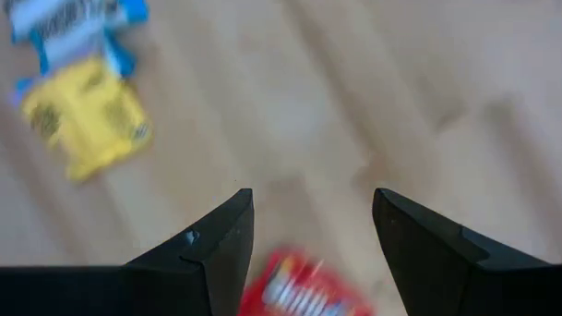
- If the red packet at pixel (300, 293) were mistakenly moved to exactly where the yellow candy at pixel (80, 108) is, would it shift to the right or left?
- Left.
- If columns are counted from the image's left edge, is the yellow candy at pixel (80, 108)'s column number minus the red packet at pixel (300, 293)'s positive or negative?
- Negative.
